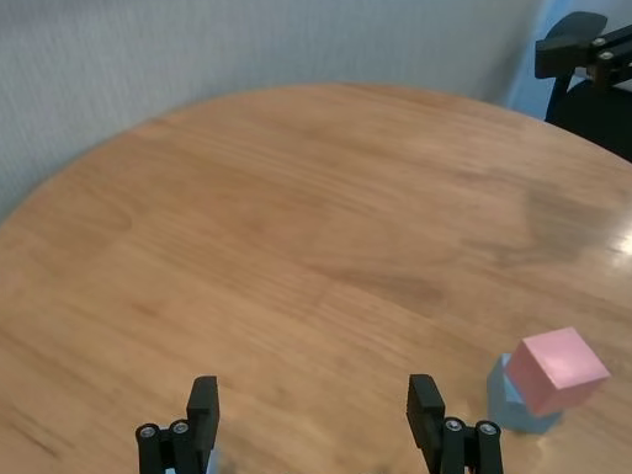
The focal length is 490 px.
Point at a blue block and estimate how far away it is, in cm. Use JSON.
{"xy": [509, 411], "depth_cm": 26.0}
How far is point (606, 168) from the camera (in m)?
0.437
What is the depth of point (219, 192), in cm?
42.0
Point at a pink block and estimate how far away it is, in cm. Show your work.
Location: (553, 368)
Opposite edges: (521, 394), (587, 345)
Size in pixels = sqrt((587 - 521)^2 + (394 - 345)^2) = 82 px
Actual size: about 4.0 cm
Depth = focal length * actual size / size in pixels = 490 * 4.0 / 82 = 23.9 cm
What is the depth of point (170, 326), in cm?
32.3
